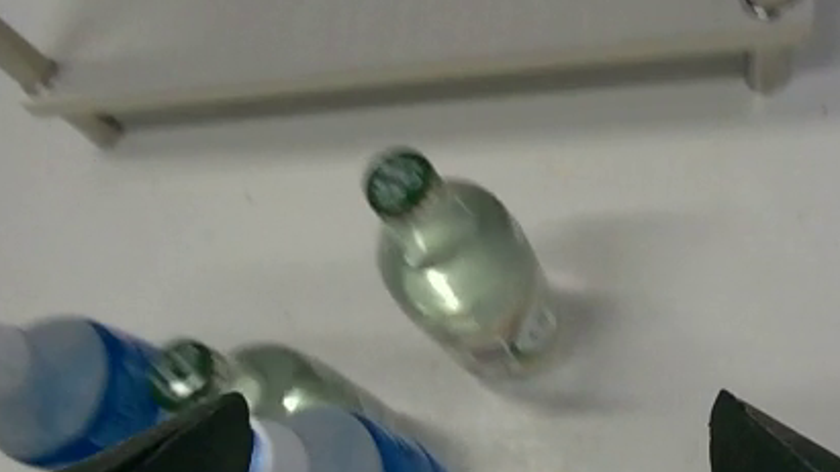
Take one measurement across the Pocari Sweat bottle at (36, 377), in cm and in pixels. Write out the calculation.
Physical size ≈ 5.5 cm
Edges: (33, 464), (39, 321)
Size in the image = √((39 − 33)² + (464 − 321)²) = 143 px
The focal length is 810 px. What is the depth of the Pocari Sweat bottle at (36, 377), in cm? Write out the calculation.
Depth = focal length × physical size ÷ size in the image = 810 × 5.5 ÷ 143 = 31.2 cm
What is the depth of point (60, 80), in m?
0.53
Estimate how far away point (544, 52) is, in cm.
43.3
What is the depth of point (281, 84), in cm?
48.1
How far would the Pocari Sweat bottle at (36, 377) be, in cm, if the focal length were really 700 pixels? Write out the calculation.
Depth = focal length × physical size ÷ size in the image = 700 × 5.5 ÷ 143 = 26.9 cm
